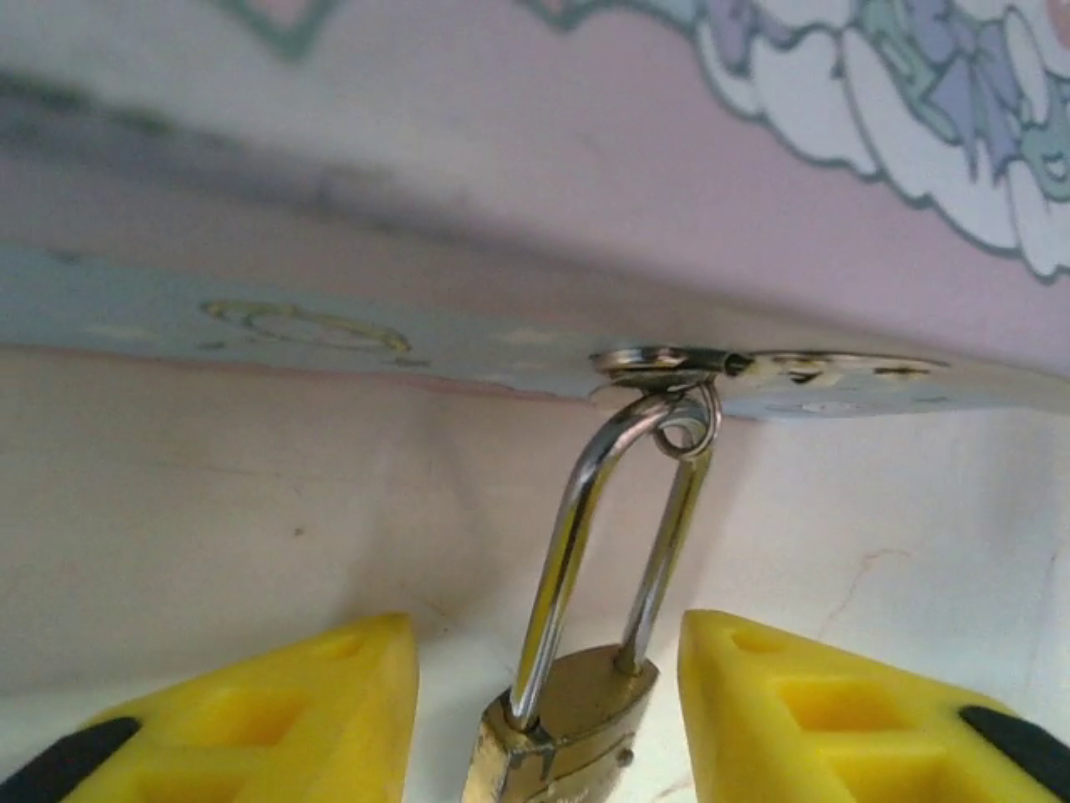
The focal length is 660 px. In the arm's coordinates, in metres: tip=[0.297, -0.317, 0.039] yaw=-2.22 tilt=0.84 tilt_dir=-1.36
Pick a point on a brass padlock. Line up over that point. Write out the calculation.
Brass padlock: at (567, 730)
Going straight down, the gripper lands at: (483, 621)
Offset right in the picture ≈ -0.001 m
Offset up in the picture ≈ -0.011 m
Picture right, in the arm's axes = (cos(yaw), sin(yaw)) = (cos(-2.22), sin(-2.22)) = (-0.605, -0.797)
Picture up, in the arm's axes = (-sin(yaw), cos(yaw)) = (0.797, -0.605)
Move = offset right × picture right + offset up × picture up = -0.001 × (-0.605, -0.797) + (-0.011) × (0.797, -0.605) = (-0.008, 0.007) m
Target = tip + move = (0.297, -0.317) + (-0.008, 0.007) = (0.289, -0.310) m
Distance to move = √((-0.008)² + 0.007²) = 0.011 m
Already lined up (within 0.02 m)? 0.011 < 0.02, so yes
